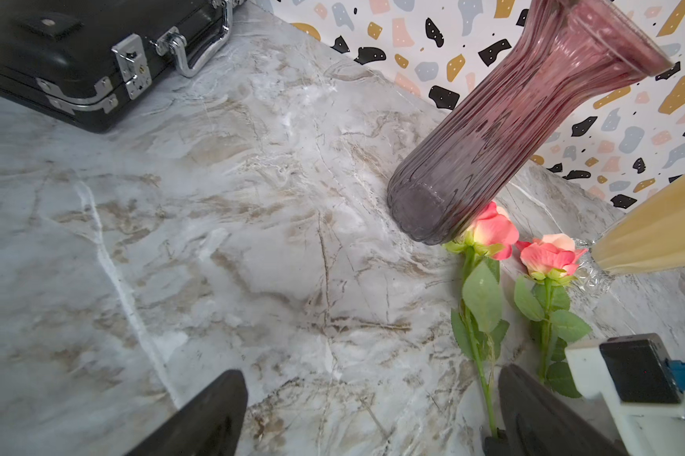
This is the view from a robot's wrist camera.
Sliding the camera sideways to get the black case at (64, 26) out of the shot quickest, which way should it move, right or left?
right
With pixel x growing to the right, is the gripper's x-coordinate larger or smaller than the pink rose at (549, 256)'s in the camera image?
smaller
